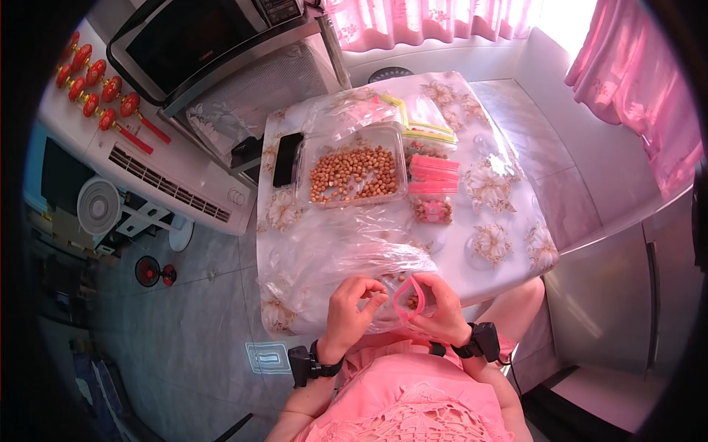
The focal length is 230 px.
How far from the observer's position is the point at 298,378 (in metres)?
0.272

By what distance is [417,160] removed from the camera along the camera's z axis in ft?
1.387

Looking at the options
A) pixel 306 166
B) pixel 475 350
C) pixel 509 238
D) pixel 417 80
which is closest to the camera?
pixel 475 350

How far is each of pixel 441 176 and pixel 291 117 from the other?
0.461m

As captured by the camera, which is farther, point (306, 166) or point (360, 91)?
point (360, 91)

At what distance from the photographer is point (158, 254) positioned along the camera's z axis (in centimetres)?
128.3

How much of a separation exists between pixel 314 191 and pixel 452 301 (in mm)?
352

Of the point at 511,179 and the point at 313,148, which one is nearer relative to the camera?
the point at 511,179

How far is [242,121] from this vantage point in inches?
22.59

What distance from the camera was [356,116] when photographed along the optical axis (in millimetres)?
433

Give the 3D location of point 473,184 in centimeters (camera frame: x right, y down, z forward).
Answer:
(22.7, -6.8, 43.8)

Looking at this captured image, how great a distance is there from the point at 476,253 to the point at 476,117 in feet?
1.140

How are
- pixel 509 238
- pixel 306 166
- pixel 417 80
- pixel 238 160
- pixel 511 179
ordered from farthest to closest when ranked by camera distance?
1. pixel 238 160
2. pixel 417 80
3. pixel 306 166
4. pixel 511 179
5. pixel 509 238

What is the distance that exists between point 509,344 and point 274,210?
652 millimetres

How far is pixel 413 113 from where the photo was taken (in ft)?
1.652

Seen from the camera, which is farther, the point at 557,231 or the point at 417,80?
the point at 557,231

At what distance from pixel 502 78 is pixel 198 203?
207.9cm

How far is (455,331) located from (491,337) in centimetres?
6.2

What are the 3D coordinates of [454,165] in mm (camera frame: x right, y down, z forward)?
(169, -97, 404)

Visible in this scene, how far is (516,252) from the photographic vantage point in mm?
377

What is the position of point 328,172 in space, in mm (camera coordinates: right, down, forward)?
(-84, -97, 491)

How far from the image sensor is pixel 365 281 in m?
0.329

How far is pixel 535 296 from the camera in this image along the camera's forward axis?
404mm
